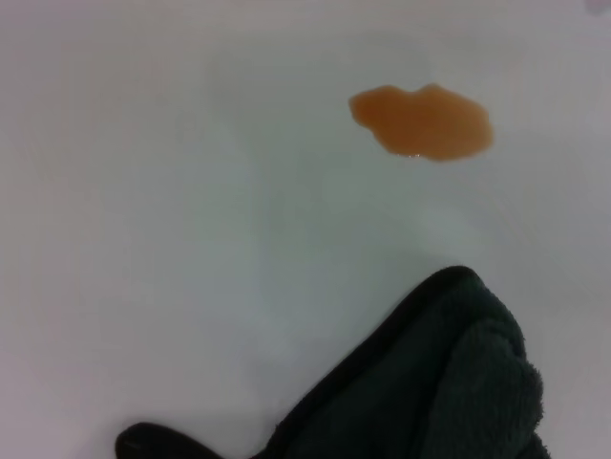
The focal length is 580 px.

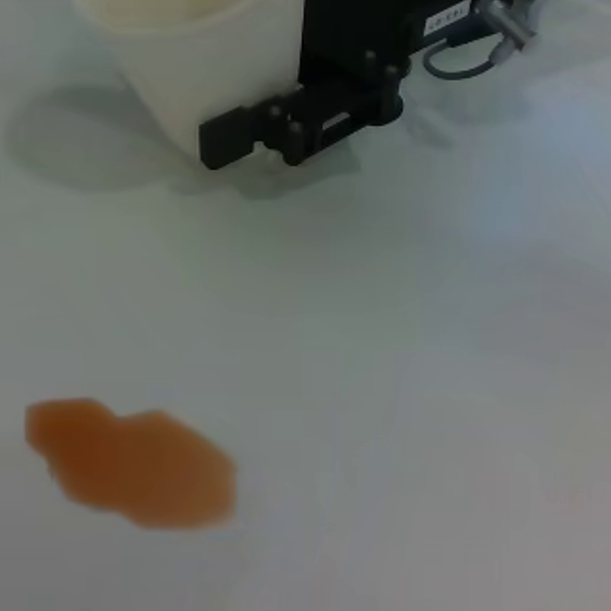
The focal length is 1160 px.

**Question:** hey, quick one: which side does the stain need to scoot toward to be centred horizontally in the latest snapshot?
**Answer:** right

